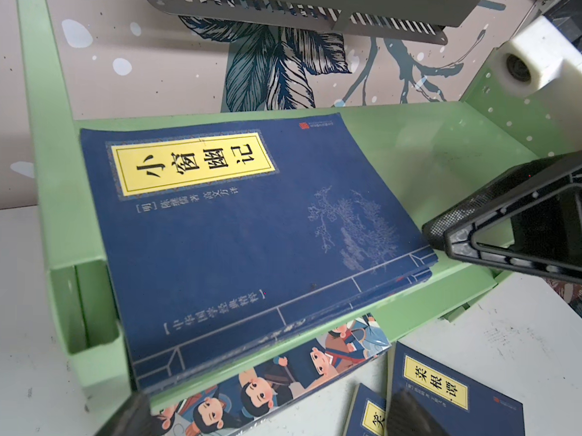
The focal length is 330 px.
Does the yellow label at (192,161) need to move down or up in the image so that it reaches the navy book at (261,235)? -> Down
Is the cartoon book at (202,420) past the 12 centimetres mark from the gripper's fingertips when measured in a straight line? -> Yes
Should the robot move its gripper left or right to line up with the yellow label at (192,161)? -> Left
